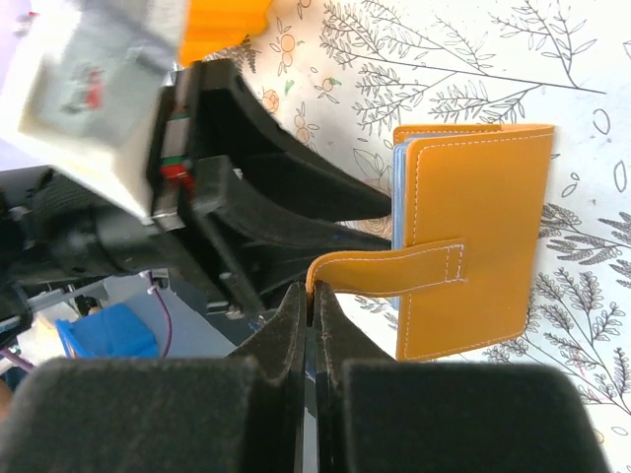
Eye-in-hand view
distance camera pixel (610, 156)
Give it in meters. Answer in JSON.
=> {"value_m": 0.16}
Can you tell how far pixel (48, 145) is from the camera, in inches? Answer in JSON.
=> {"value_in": 4}
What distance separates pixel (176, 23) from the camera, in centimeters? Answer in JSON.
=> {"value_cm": 10}
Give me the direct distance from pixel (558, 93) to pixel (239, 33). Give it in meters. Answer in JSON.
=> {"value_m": 0.20}
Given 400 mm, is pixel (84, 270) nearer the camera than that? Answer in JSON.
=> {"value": true}
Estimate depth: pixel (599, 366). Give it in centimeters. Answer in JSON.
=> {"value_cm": 19}
